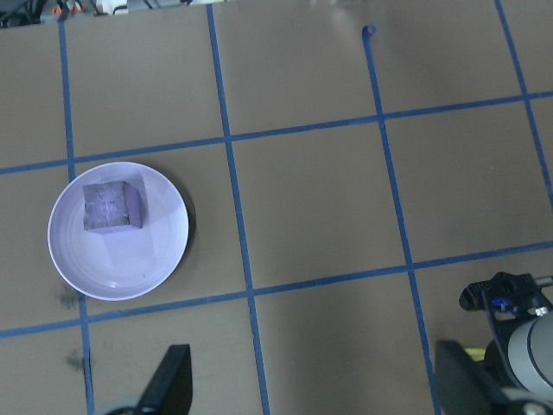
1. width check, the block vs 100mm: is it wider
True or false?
False.
